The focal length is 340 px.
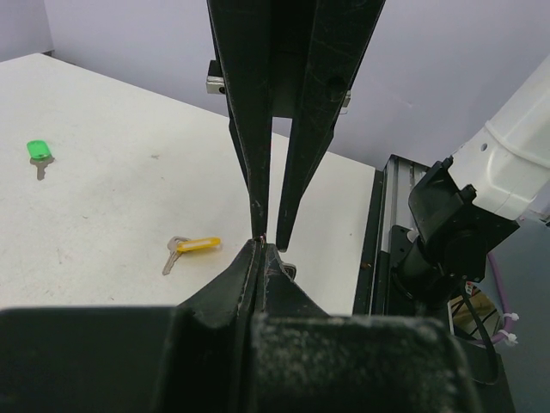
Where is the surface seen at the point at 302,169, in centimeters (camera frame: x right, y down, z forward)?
(1.3, -1.8, 14.6)

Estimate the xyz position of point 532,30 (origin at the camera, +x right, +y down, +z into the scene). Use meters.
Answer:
(0.356, -0.247, 0.460)

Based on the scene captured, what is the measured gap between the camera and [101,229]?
371mm

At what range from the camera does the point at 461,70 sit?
0.514 m

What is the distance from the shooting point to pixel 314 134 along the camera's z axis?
13.9 centimetres

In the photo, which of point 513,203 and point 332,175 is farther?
point 332,175

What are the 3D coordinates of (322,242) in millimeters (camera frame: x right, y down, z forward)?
(63, 40, 428)

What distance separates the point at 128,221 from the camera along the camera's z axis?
0.387m

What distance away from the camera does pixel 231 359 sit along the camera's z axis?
2.10 inches

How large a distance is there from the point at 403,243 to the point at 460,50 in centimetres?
30.9

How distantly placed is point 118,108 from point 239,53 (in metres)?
0.523

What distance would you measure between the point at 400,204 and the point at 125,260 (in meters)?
0.400

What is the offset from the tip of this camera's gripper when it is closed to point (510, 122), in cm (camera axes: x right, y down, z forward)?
(18.9, -8.5, 11.0)

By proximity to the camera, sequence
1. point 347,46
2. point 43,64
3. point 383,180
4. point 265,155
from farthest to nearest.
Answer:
point 43,64 > point 383,180 > point 265,155 > point 347,46

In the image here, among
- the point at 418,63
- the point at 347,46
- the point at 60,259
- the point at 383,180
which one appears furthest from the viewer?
the point at 383,180

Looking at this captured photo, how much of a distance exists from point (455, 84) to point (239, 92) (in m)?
0.521

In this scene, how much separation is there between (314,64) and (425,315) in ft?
1.071

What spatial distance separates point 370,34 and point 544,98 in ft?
0.658

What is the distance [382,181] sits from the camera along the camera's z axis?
0.583m

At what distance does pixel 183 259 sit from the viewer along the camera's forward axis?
36.3cm

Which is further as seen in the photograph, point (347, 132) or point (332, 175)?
point (347, 132)

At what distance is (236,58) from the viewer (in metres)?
0.125

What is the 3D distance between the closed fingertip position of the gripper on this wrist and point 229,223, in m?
0.274

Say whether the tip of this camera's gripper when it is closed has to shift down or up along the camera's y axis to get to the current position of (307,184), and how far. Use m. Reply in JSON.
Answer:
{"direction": "up", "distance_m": 0.029}

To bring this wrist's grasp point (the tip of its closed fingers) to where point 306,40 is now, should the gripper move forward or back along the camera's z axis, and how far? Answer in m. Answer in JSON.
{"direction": "back", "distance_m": 0.023}

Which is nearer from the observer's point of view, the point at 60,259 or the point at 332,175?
the point at 60,259

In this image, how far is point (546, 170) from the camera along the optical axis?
0.258 m
